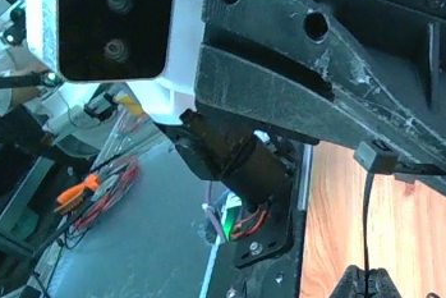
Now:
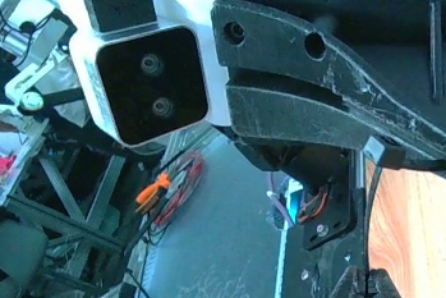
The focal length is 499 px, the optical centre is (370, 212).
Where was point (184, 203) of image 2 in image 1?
[110, 209]
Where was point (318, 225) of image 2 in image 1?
[252, 243]
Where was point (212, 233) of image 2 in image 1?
[136, 242]
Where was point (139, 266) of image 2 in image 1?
[48, 270]
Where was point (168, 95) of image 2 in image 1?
moved
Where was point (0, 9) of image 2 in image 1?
out of view
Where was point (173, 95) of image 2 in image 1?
moved
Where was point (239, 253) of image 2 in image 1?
[163, 266]
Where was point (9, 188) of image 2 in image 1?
out of view
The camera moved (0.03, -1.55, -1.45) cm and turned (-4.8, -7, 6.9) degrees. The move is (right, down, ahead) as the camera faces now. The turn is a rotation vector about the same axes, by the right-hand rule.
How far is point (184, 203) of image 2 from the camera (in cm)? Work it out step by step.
Same point in image 1: (110, 209)
Lens distortion: small
Corrected for the turn = (110, 209) rotated by (4.8, 7, -6.9) degrees = (182, 195)
Parallax in y = 195 - 203 = -8 px, too small to triangulate
Estimated depth ≈ 87.2 cm
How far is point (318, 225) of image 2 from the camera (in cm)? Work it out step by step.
Same point in image 1: (252, 243)
Lens distortion: small
Corrected for the turn = (252, 243) rotated by (4.8, 7, -6.9) degrees = (317, 211)
Parallax in y = 211 - 225 = -14 px
Pixels from centre = 211 - 212 = -1 px
Depth = (focal length * move down - pixels from centre * move ahead) / parallax = (499 * (-1.55) - (-1) * (-1.45)) / (-14) = (-773.45 - 1.45) / (-14) = -774.9 / (-14) = 55.4 cm
